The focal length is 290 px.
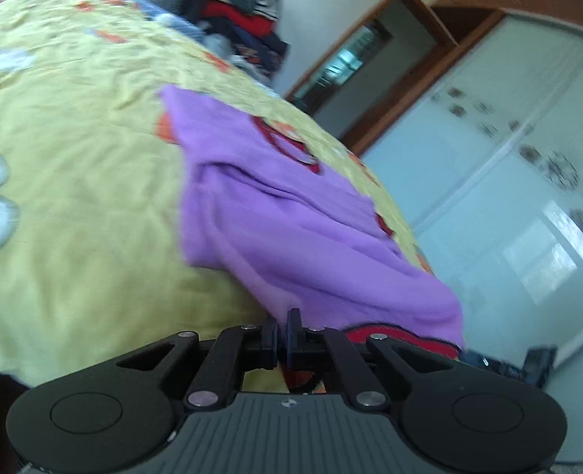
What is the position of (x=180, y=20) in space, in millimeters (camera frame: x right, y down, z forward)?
(-413, -829, 796)

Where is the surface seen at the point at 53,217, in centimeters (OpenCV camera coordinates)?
(-13.6, -1.3, 12.2)

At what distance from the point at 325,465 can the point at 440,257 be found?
43.44 inches

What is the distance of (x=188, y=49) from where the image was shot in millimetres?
568

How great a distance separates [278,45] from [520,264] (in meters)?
2.23

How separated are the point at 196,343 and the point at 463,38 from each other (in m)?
3.17

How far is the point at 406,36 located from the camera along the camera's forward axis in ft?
7.83

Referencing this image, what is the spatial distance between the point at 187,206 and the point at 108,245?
0.250 feet

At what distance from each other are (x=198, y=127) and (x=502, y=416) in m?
0.34

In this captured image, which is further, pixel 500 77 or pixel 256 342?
pixel 500 77

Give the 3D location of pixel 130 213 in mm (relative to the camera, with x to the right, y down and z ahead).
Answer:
(-107, -17, 169)

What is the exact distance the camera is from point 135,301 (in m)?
0.13

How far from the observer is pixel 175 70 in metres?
0.39

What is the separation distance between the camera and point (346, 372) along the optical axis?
0.07 meters

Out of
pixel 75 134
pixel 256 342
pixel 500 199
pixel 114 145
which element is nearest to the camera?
pixel 256 342

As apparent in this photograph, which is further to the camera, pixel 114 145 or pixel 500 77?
pixel 500 77

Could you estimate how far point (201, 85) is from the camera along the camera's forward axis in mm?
428

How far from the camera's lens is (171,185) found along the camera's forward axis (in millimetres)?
216

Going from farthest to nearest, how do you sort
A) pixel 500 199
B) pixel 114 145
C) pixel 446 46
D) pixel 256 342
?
pixel 446 46 > pixel 500 199 > pixel 114 145 > pixel 256 342

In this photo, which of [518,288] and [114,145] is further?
[518,288]

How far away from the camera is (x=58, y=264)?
0.11m

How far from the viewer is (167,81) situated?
13.65 inches

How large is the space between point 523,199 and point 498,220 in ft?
0.44
